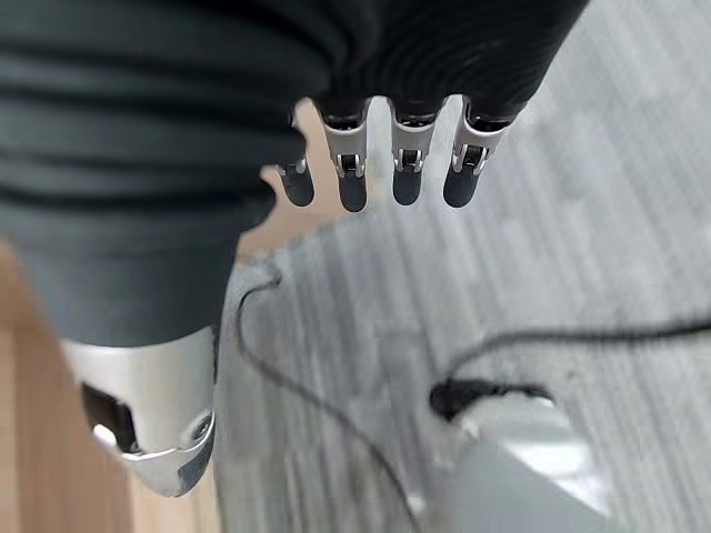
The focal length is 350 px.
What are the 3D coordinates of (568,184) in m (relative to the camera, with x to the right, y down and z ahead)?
(0.403, -0.170, 0.611)

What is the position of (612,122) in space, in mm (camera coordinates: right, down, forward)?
(487, -281, 616)

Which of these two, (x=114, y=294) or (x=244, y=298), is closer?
(x=114, y=294)

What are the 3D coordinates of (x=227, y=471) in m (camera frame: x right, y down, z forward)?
(-0.199, 0.346, 0.647)

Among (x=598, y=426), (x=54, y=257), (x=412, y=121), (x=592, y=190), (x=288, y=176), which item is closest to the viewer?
(x=54, y=257)

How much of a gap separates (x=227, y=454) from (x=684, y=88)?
104.6 centimetres

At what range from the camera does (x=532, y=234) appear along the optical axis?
608mm

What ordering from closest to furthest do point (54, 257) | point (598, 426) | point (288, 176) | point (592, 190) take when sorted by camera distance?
point (54, 257)
point (288, 176)
point (598, 426)
point (592, 190)

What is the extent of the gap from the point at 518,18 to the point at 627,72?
82.1 cm

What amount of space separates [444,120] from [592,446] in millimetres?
613

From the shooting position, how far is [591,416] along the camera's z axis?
0.531 m

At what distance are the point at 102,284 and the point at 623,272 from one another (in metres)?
0.715

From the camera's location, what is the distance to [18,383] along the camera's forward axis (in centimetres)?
63.9

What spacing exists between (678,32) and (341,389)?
2.938ft

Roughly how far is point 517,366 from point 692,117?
524mm

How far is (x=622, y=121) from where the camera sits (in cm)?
61.2

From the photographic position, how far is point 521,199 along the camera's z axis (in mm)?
625

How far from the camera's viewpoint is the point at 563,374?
552mm

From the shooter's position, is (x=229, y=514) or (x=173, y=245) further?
(x=229, y=514)

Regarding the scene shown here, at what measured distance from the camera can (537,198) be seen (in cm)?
61.9

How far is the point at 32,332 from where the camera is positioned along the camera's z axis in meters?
0.664

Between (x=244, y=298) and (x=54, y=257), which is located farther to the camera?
(x=244, y=298)

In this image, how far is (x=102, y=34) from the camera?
0.032 m
